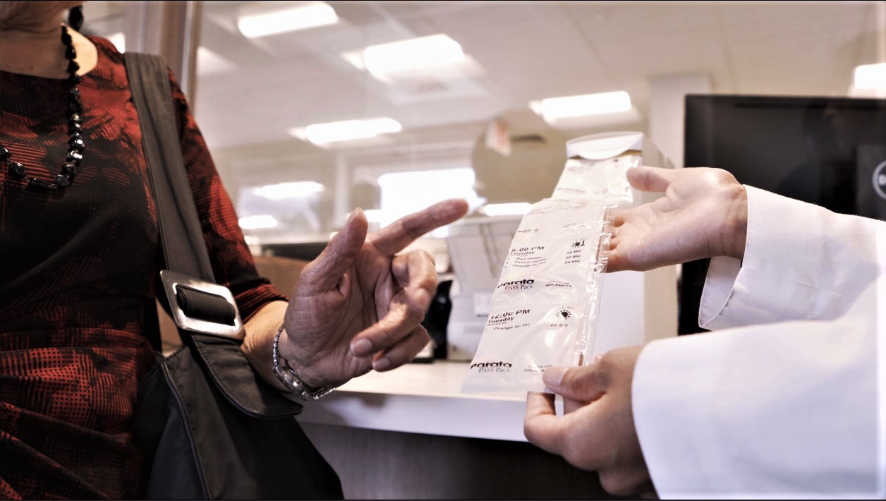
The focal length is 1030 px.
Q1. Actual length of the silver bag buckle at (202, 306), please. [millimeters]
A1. 88 mm

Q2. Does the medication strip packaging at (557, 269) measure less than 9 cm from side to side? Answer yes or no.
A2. Yes

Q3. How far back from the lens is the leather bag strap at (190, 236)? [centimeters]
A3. 93.6 cm

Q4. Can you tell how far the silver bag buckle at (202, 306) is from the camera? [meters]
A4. 0.899 m

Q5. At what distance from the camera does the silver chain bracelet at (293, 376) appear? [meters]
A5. 0.892 m

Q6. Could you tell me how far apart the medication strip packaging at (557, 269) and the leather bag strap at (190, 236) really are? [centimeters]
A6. 35.8 cm

